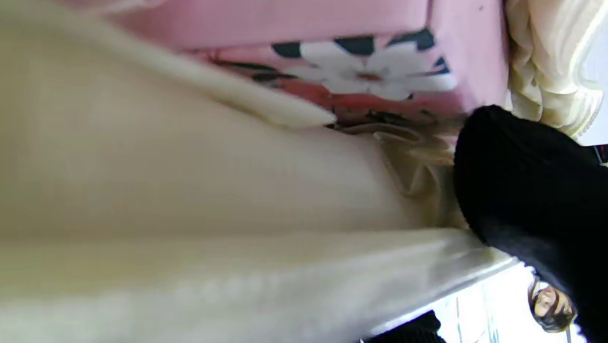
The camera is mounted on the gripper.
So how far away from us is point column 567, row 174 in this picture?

Point column 567, row 174 sits 6.7 cm from the camera.

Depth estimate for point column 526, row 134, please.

In camera coordinates, point column 526, row 134 has a depth of 7.4 cm.

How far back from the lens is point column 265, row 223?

In this image, the depth of point column 265, row 223 is roughly 7.0 cm.

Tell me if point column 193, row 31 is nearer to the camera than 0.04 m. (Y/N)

N

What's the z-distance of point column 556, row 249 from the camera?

Along the camera's viewing axis, point column 556, row 249 is 6.5 cm out.

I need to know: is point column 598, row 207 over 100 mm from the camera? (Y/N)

N

